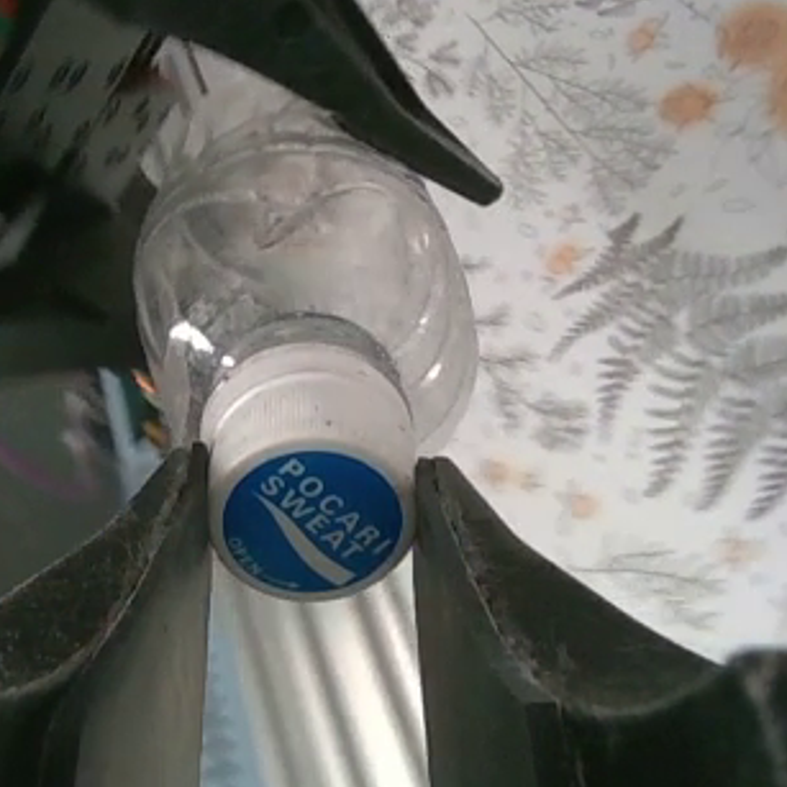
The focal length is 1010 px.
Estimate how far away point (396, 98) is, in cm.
21.8
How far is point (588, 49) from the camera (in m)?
0.465
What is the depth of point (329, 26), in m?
0.196
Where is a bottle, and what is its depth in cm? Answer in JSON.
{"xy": [306, 314], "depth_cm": 17.0}
